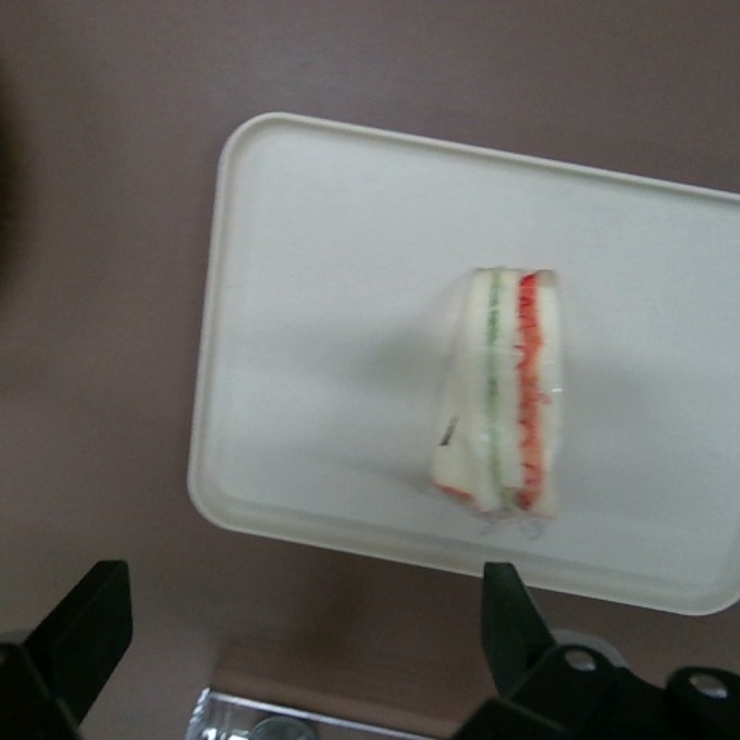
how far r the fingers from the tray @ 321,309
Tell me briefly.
Looks like 22.9 centimeters.
